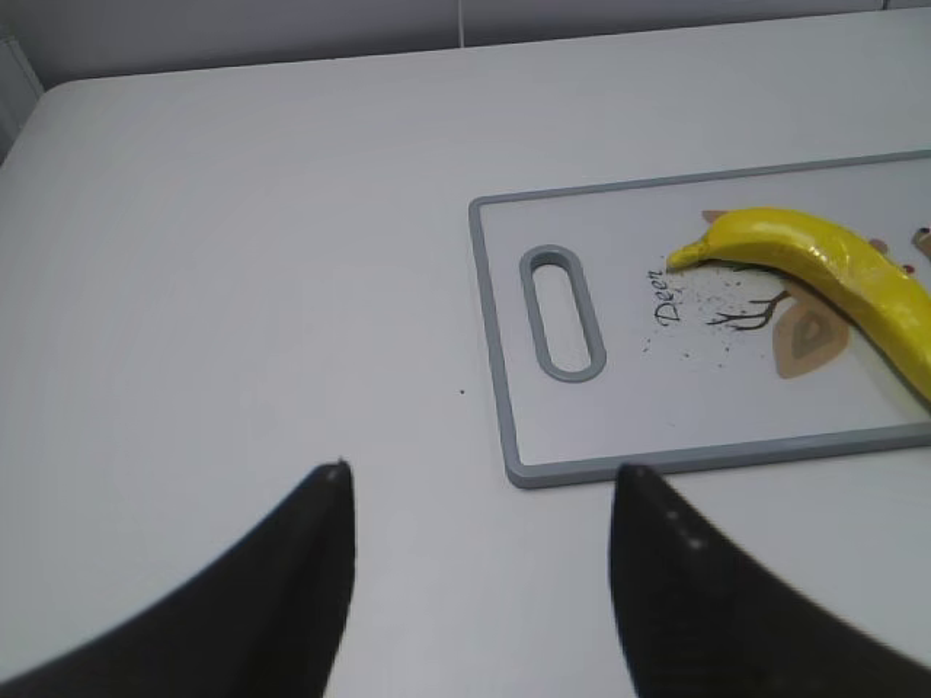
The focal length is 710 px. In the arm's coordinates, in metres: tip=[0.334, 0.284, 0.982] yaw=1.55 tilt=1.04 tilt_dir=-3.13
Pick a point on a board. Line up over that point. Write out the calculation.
Board: at (680, 388)
Spot straight below the gripper: below the picture
Gap right in the picture ≈ 0.104 m
Gap up in the picture ≈ 0.175 m
Picture right, in the arm's axes = (cos(yaw), sin(yaw)) = (cos(1.55), sin(1.55)) = (0.021, 1.000)
Picture up, in the arm's axes = (-sin(yaw), cos(yaw)) = (-1.000, 0.021)
Move = gap right * picture right + gap up * picture up = 0.104 * (0.021, 1.000) + 0.175 * (-1.000, 0.021) = (-0.173, 0.108) m
New position = tip + move = (0.334, 0.284) + (-0.173, 0.108) = (0.161, 0.392) m
Length of the move = sqrt((-0.173)^2 + 0.108^2) = 0.204 m
Lined up before moving (within 0.02 m)? 0.204 >= 0.02, so no
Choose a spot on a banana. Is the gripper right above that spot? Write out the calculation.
Banana: at (806, 246)
Spot straight below the gripper: below the picture
Gap right in the picture ≈ 0.187 m
Gap up in the picture ≈ 0.257 m
Picture right, in the arm's axes = (cos(yaw), sin(yaw)) = (cos(1.55), sin(1.55)) = (0.021, 1.000)
Picture up, in the arm's axes = (-sin(yaw), cos(yaw)) = (-1.000, 0.021)
Move = gap right * picture right + gap up * picture up = 0.187 * (0.021, 1.000) + 0.257 * (-1.000, 0.021) = (-0.253, 0.192) m
New position = tip + move = (0.334, 0.284) + (-0.253, 0.192) = (0.081, 0.476) m
Length of the move = sqrt((-0.253)^2 + 0.192^2) = 0.318 m
Lined up (within 0.02 m)? 0.318 >= 0.02, so no
